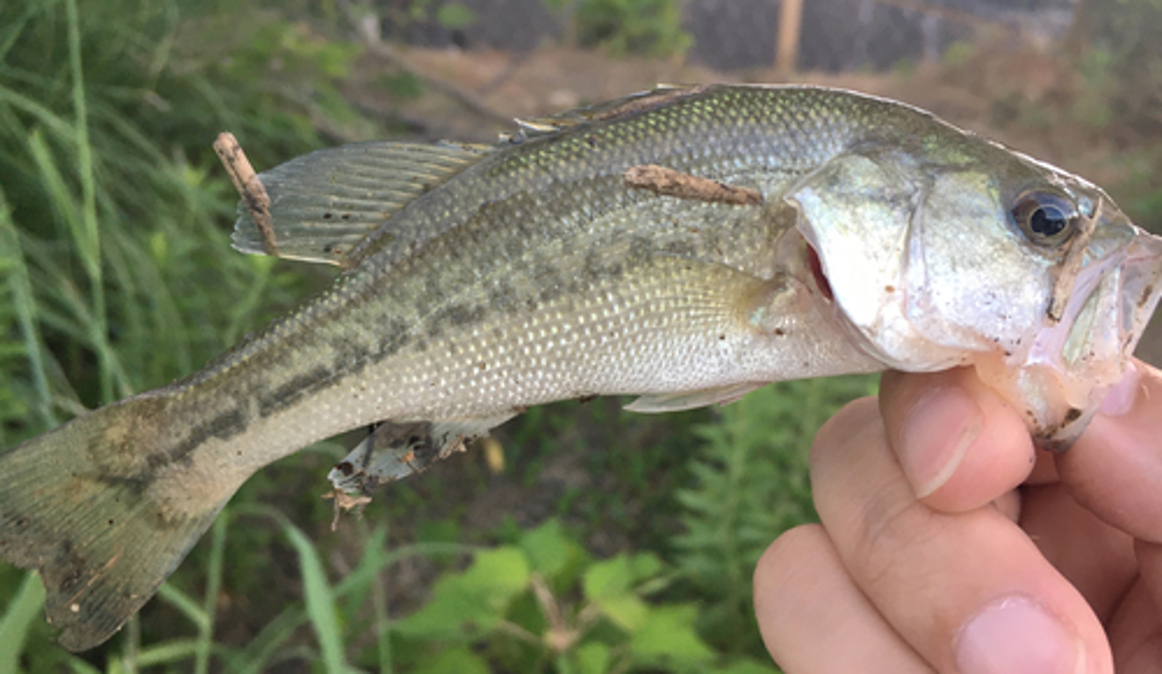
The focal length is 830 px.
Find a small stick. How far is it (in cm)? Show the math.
Location: (689, 187)
Opposite edges: (623, 175), (761, 201)
Size in pixels = √((761 − 623)² + (201 − 175)²) = 140 px
Physical size ≈ 1.7 cm
Distance = focal length × physical size ÷ size in pixels = 830 × 1.7 ÷ 140 = 10.1 cm
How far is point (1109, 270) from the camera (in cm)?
9.8
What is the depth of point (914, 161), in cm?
10.5
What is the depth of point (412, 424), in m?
0.114
